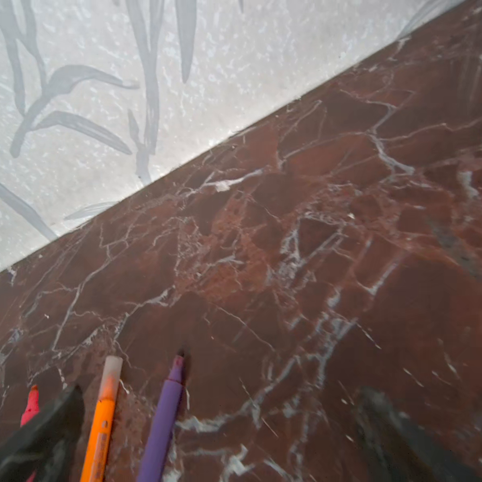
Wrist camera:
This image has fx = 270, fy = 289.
(1) If this photo were mirrored side-to-side, on which side of centre would the orange pen at pixel (98, 462) be: left or right?
Solution: right
(2) Which side edge of the image, left or right, would the orange pen at pixel (98, 462) reach first if pushed sideways along the shortest route out?
Solution: left
